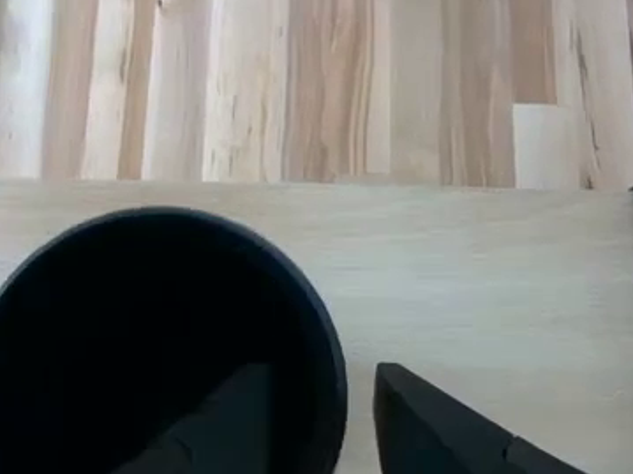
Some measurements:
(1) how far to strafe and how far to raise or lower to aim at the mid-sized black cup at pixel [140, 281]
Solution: The alignment correction needed for the mid-sized black cup at pixel [140, 281] in the tool frame is 4.4 centimeters to the left and 1.0 centimeters up.
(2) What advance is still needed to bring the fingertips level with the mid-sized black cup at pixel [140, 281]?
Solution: Measured along the approach axis, the fingertips are short of the mid-sized black cup at pixel [140, 281] by 3.6 centimeters.
